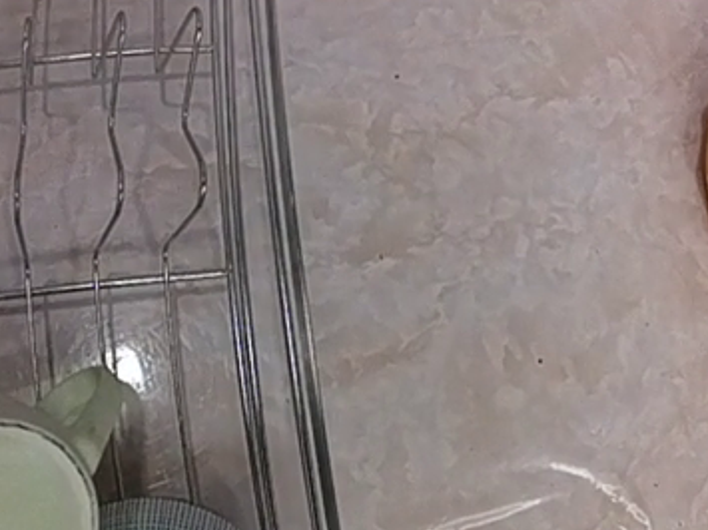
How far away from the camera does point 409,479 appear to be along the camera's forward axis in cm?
32.2

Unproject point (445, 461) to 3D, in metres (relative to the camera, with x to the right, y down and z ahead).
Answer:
(0.044, 0.095, 0.329)

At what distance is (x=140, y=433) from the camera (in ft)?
0.976

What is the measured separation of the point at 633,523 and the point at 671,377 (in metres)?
0.086

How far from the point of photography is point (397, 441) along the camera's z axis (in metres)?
0.325

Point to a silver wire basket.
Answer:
(240, 242)

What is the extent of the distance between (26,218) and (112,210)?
1.63 inches

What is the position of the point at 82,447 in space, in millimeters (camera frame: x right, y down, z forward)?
(-81, 53, 195)

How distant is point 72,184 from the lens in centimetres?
31.4

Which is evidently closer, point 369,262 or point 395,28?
point 369,262

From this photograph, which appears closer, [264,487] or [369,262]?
[264,487]

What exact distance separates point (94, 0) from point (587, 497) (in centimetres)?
36.7

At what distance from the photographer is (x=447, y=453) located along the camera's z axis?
32.9 centimetres

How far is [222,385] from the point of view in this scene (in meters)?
0.311

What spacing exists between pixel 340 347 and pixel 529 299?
0.341 feet

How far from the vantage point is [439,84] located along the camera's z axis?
0.373 meters

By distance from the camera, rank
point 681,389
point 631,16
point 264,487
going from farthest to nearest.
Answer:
point 631,16, point 681,389, point 264,487

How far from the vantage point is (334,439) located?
31.8 cm
